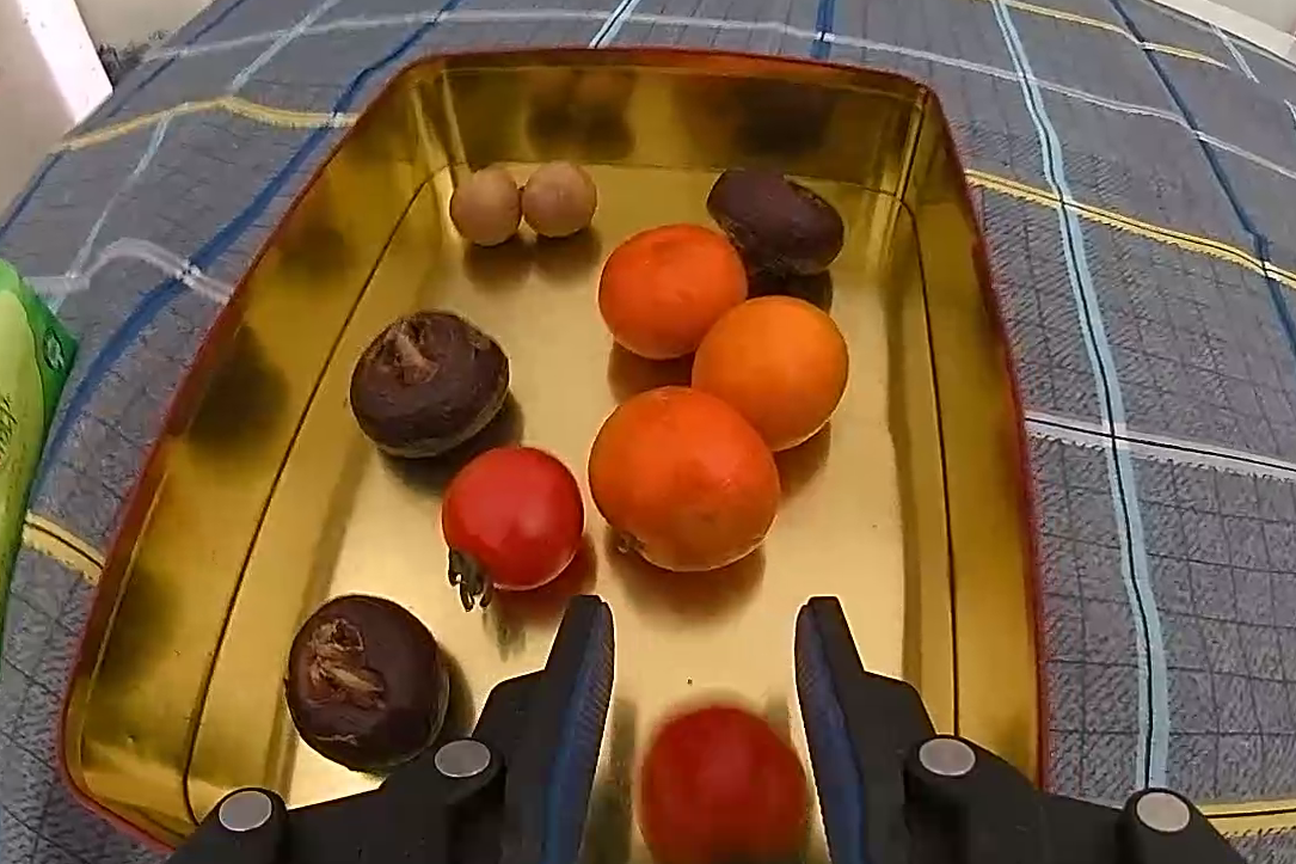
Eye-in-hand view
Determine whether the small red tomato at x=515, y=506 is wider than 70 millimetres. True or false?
false
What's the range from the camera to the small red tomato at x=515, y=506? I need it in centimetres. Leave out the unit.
14.6
